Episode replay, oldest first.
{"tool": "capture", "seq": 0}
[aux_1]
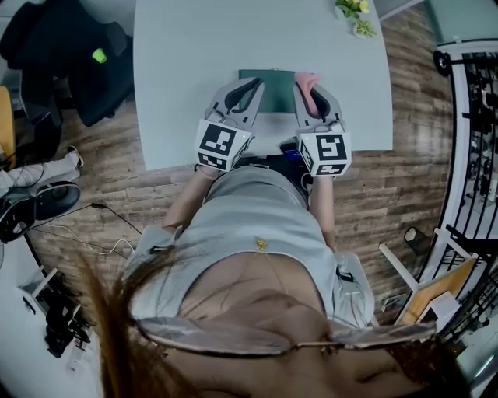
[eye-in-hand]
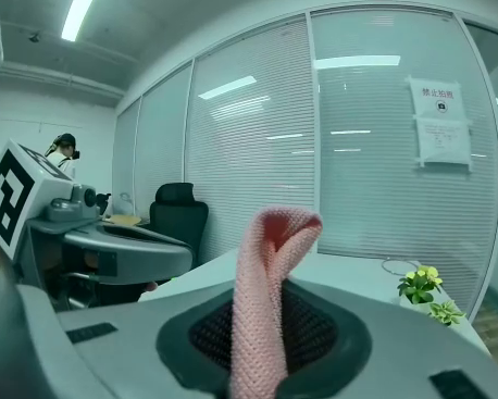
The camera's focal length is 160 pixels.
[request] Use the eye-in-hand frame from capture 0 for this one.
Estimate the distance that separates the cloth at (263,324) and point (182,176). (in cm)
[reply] I get 138.2 cm.
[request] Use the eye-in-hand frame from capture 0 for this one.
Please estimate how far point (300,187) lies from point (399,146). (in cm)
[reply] The distance is about 54.7 cm.
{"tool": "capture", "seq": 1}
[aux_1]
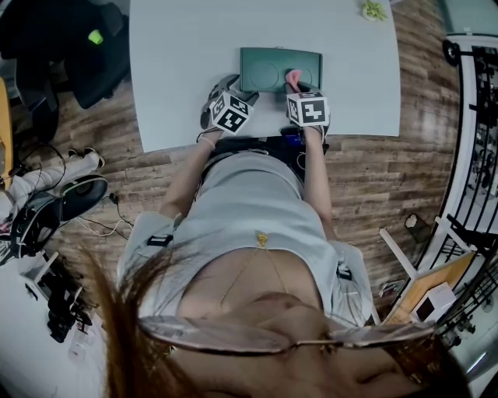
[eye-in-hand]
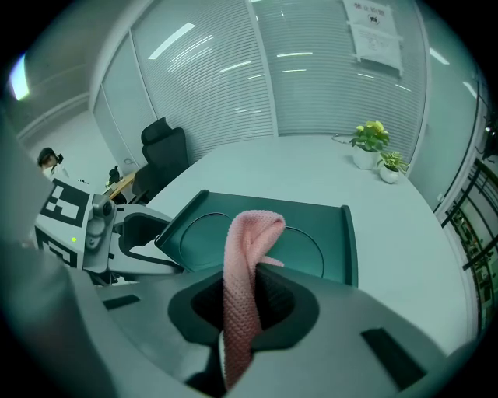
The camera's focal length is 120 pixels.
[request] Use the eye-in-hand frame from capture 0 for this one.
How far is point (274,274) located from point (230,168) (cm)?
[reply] I get 100.9 cm.
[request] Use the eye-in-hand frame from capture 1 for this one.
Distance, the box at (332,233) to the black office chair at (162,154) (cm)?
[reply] It comes to 122.2 cm.
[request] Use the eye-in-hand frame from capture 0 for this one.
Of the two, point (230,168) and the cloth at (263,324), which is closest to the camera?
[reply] The cloth at (263,324), by the look of it.
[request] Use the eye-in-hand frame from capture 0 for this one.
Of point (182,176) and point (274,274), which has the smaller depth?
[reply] Point (274,274) is closer.
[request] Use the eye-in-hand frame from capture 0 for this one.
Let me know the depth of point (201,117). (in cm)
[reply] It's roughly 117.6 cm from the lens.
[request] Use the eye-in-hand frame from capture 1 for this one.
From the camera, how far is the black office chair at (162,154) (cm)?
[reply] Approximately 86.8 cm.
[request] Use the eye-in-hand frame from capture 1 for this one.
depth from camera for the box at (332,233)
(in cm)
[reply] The camera is 10.9 cm from the box at (332,233).
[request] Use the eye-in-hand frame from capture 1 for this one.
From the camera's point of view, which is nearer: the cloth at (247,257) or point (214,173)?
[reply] That's the cloth at (247,257).
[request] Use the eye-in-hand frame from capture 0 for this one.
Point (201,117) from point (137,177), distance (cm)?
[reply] Approximately 118.4 cm.
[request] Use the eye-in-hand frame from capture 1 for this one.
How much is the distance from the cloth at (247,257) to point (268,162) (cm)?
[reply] About 38.9 cm apart.
